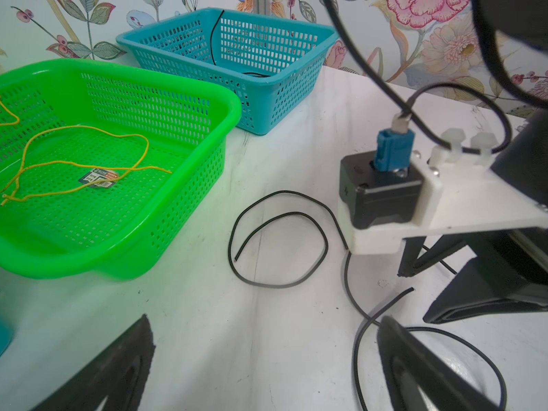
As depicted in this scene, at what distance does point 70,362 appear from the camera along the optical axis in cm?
19.2

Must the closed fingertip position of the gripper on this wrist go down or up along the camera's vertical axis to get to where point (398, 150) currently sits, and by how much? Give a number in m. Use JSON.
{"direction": "up", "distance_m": 0.071}

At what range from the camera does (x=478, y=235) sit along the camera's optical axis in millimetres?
136

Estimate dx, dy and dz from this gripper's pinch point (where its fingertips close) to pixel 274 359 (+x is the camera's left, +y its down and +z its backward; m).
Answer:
(-0.003, 0.075, -0.103)

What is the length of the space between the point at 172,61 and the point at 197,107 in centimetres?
10.9

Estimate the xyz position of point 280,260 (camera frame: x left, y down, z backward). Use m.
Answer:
(-0.007, 0.056, -0.255)

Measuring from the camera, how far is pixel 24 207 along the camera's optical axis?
284 mm

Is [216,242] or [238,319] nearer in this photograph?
[238,319]

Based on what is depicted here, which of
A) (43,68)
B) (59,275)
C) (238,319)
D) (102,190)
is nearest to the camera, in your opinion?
(59,275)

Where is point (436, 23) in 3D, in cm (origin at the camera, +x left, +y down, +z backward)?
(-34.1, -35.8, -49.0)

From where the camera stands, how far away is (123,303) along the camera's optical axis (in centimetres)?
22.2

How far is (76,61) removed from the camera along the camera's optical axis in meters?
0.35

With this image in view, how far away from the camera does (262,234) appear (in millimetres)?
274

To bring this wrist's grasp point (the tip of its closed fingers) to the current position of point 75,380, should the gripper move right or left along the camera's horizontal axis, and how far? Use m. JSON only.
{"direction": "left", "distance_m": 0.052}

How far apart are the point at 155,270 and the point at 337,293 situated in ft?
0.63

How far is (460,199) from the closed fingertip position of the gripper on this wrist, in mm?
110

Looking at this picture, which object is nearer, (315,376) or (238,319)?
(315,376)

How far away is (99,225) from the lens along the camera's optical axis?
0.887 ft

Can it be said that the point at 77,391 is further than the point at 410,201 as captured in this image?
No

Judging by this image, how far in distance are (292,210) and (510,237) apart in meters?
0.20

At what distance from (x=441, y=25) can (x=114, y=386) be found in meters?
0.70

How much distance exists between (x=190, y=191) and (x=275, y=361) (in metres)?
0.17

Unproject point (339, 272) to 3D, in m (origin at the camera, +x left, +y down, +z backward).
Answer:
(-0.068, 0.066, -0.248)

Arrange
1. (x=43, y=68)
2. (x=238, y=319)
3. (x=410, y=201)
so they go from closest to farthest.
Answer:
1. (x=410, y=201)
2. (x=238, y=319)
3. (x=43, y=68)

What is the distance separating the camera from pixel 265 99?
1.061 ft

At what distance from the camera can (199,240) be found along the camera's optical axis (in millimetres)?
267

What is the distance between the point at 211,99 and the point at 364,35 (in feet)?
1.61
